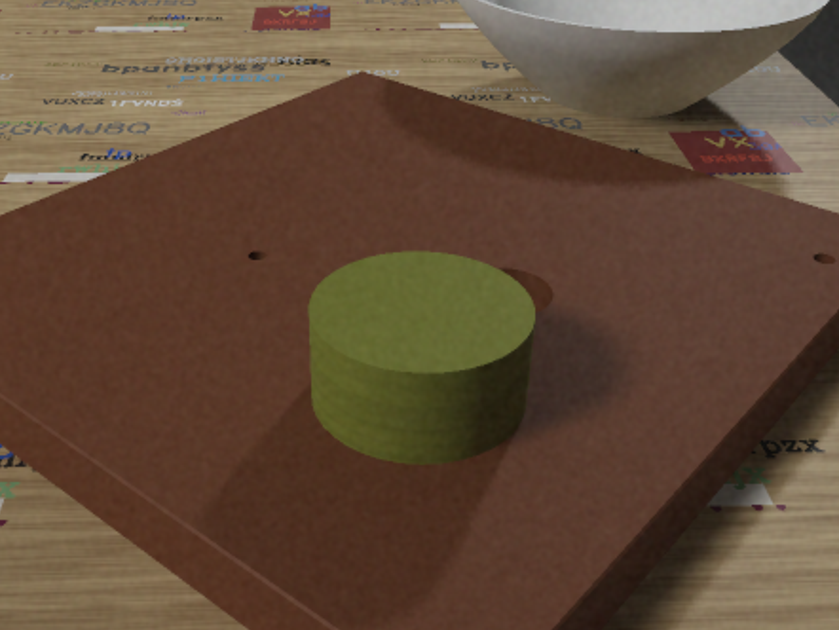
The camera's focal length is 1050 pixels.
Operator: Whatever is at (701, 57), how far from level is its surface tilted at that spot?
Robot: about 53°
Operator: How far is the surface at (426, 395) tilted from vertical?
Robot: about 0°
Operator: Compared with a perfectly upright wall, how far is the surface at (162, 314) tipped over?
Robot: about 90°
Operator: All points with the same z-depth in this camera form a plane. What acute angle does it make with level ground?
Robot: about 57°
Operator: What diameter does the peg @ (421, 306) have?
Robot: about 4.3 cm
